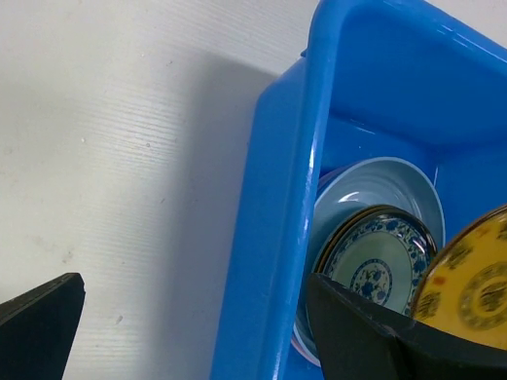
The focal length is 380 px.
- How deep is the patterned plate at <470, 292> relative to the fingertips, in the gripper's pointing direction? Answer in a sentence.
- The forward distance from the fingertips along the tool axis to the patterned plate at <470, 292> is 4.8 cm.
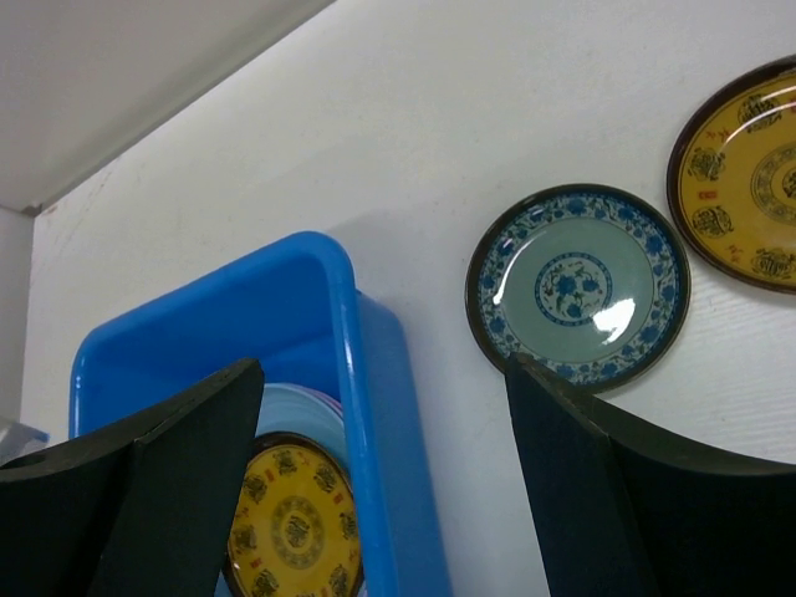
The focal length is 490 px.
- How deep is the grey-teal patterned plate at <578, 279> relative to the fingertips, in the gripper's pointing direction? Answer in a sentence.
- The forward distance from the fingertips along the tool axis to the grey-teal patterned plate at <578, 279> is 15.4 cm.
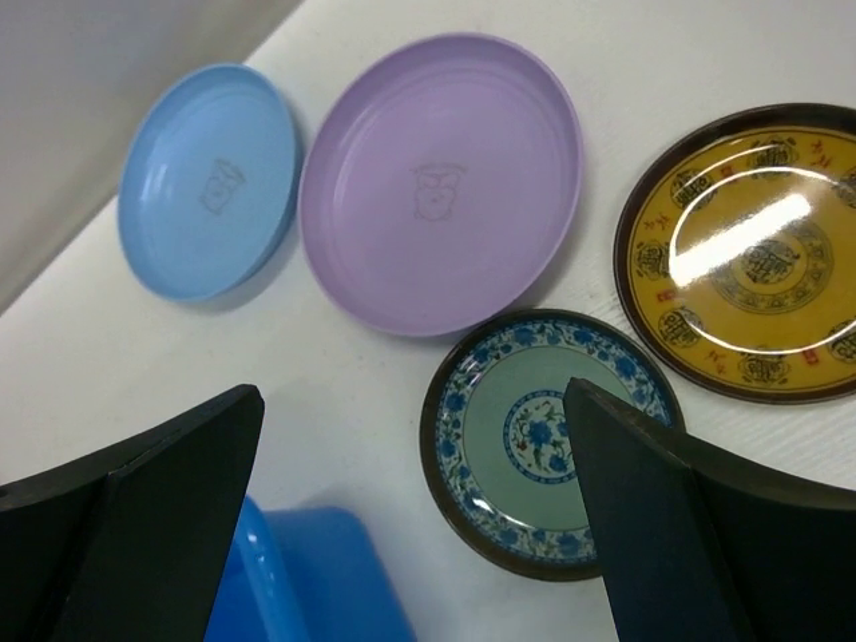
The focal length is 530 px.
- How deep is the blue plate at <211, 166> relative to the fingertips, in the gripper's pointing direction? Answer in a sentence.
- The forward distance from the fingertips along the tool axis to the blue plate at <211, 166> is 31.6 cm.
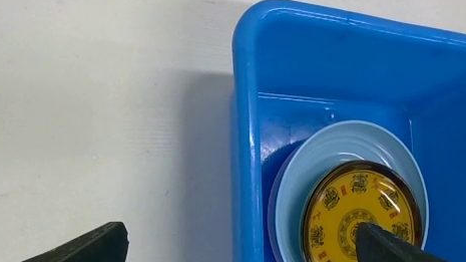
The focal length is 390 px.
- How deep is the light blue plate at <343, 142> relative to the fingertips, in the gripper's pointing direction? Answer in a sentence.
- The forward distance from the fingertips along the tool axis to the light blue plate at <343, 142> is 21.7 cm.
